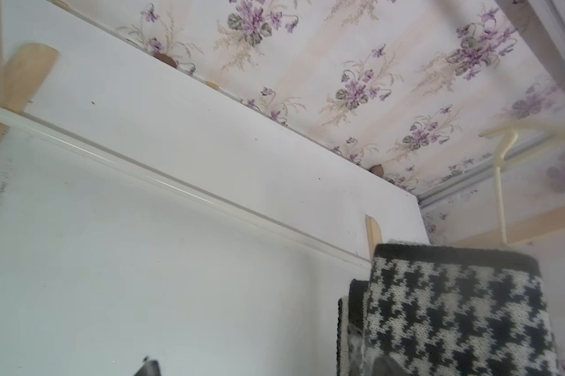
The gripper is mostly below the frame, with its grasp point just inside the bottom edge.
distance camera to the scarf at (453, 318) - 23.6 centimeters
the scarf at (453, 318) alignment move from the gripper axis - right: 14.2 centimeters, down: 9.5 centimeters
